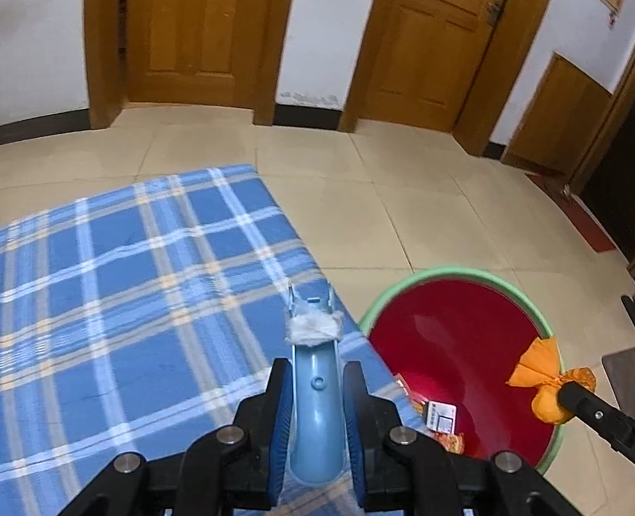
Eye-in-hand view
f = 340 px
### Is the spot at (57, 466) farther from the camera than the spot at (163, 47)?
Nope.

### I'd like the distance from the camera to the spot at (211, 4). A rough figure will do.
53 inches.

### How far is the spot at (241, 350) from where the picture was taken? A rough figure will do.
9 inches.

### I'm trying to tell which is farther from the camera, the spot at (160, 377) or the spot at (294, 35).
The spot at (294, 35).

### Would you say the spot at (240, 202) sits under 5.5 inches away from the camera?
Nope.

